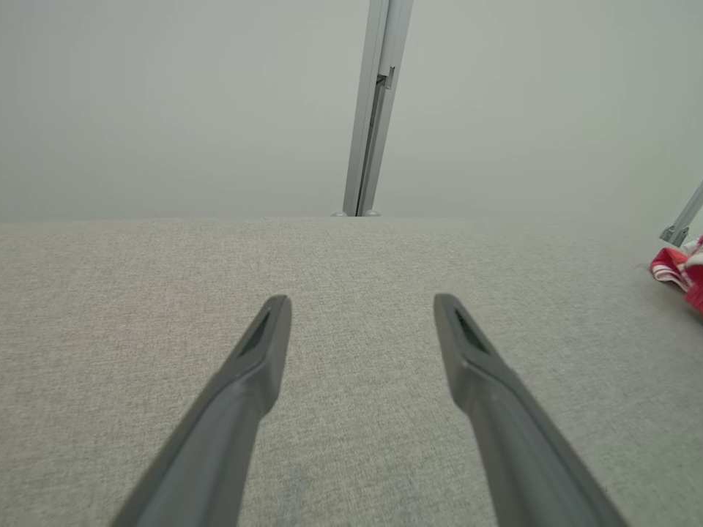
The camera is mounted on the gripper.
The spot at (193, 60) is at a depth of 48.9 cm.
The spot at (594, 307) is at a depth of 29.3 cm.
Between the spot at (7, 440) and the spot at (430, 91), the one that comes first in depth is the spot at (7, 440).
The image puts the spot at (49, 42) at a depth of 43.2 cm.
